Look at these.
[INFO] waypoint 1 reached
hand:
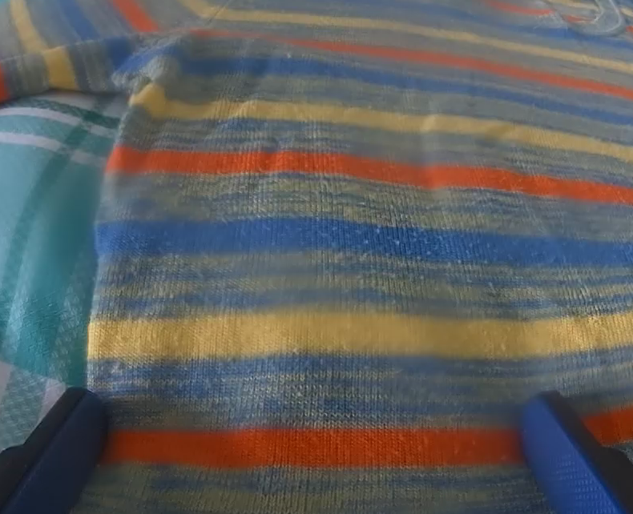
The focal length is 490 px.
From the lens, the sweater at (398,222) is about 12.4 cm away.
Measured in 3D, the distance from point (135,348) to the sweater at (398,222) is 7.0 cm.
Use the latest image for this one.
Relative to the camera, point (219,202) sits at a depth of 12.3 cm.
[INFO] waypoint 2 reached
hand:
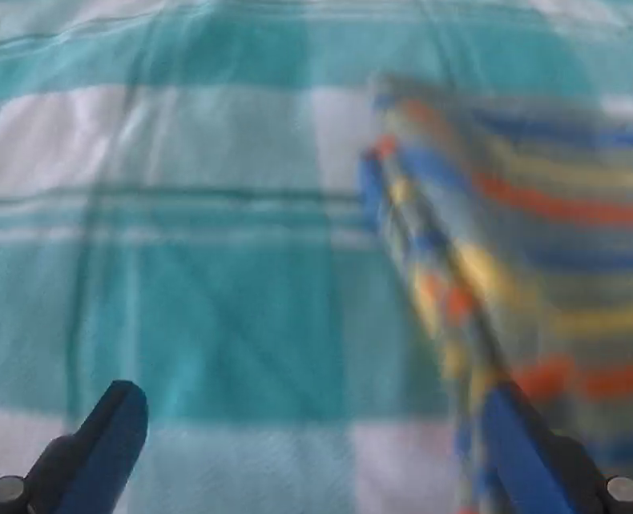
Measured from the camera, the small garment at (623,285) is 17.1 cm away.
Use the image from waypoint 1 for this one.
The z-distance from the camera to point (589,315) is 10.9 cm.
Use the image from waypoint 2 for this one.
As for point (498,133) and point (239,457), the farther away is point (498,133).
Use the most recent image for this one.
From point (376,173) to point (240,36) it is 13.1 cm.
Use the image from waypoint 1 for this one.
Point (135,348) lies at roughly 9.6 cm from the camera.
